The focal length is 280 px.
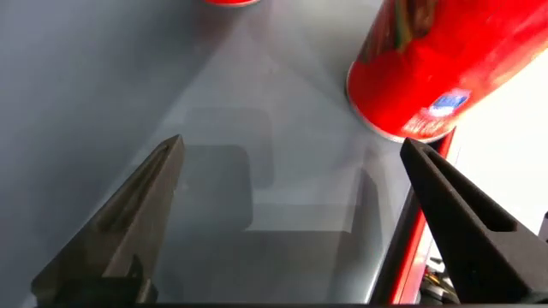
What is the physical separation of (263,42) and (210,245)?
4.67 inches

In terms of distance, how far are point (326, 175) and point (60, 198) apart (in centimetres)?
13.1

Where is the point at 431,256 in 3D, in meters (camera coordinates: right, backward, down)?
(0.076, -0.134, 0.048)

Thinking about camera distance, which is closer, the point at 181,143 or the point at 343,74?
the point at 181,143

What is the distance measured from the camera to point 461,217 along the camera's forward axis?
0.274ft

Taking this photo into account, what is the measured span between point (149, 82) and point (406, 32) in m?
0.13

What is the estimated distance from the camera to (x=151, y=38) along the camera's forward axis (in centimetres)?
17.1

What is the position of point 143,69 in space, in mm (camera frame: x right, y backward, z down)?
(-76, -161, -52)

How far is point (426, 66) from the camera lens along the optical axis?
10.0cm

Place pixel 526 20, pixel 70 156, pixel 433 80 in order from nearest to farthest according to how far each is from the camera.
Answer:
1. pixel 526 20
2. pixel 433 80
3. pixel 70 156

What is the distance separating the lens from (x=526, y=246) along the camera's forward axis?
0.07 meters

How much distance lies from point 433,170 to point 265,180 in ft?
0.24

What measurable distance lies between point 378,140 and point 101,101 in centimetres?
15.4

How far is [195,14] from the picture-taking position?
175 millimetres

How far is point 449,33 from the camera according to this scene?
86mm

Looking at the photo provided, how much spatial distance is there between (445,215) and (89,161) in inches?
6.23

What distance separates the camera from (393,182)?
144mm

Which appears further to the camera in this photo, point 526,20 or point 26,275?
point 26,275

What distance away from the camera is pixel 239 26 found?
0.17 metres

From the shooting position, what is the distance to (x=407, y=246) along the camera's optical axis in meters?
0.14

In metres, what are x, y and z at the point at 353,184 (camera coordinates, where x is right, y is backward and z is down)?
(0.041, -0.143, 0.013)

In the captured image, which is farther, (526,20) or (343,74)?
(343,74)

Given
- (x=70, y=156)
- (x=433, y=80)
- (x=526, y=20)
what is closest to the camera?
(x=526, y=20)
